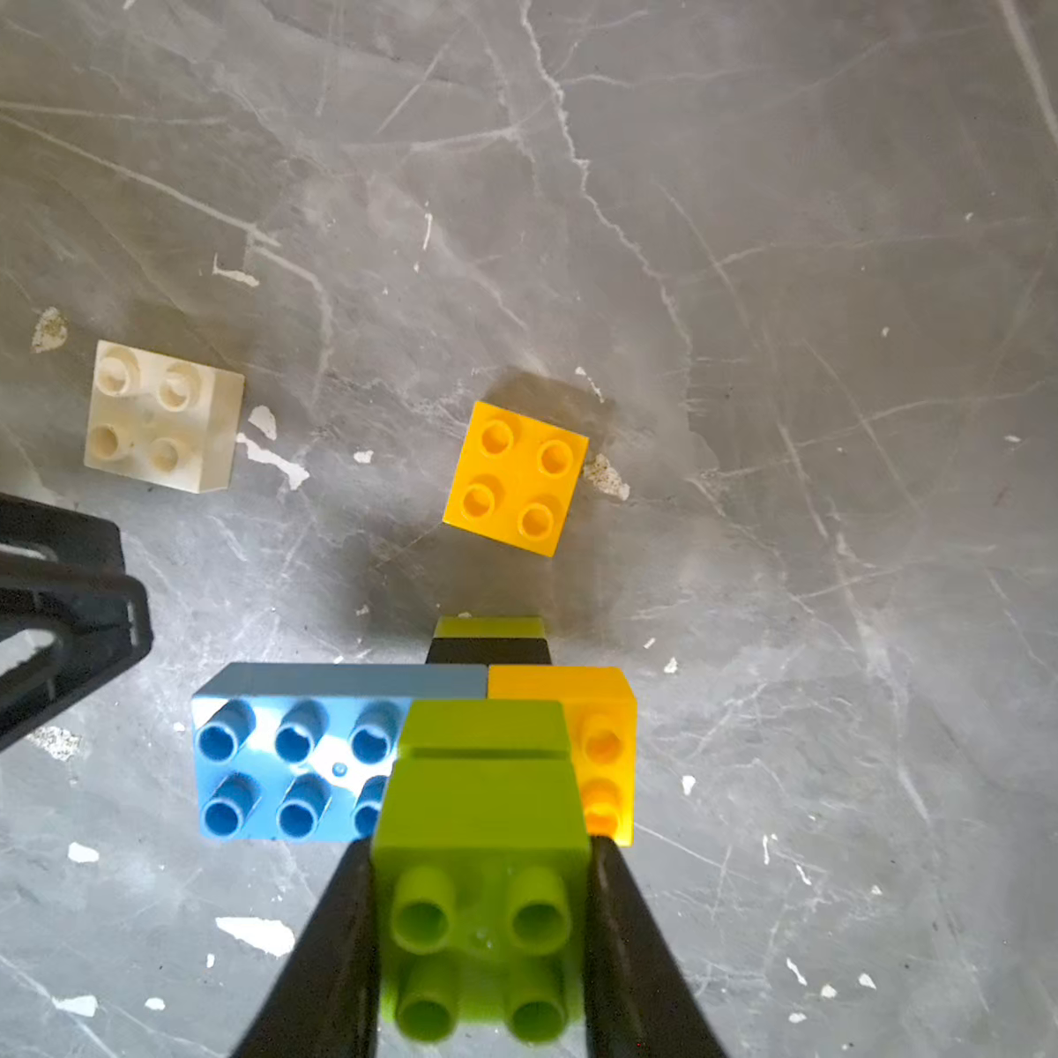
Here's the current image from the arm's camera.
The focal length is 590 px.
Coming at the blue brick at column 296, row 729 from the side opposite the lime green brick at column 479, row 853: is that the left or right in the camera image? left
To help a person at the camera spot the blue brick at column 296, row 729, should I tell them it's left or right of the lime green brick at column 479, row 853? left
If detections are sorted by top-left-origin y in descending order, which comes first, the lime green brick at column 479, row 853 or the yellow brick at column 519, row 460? the lime green brick
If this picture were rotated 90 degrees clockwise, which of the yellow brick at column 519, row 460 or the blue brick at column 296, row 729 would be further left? the blue brick
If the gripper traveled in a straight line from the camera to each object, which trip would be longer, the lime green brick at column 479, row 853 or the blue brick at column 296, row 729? the blue brick
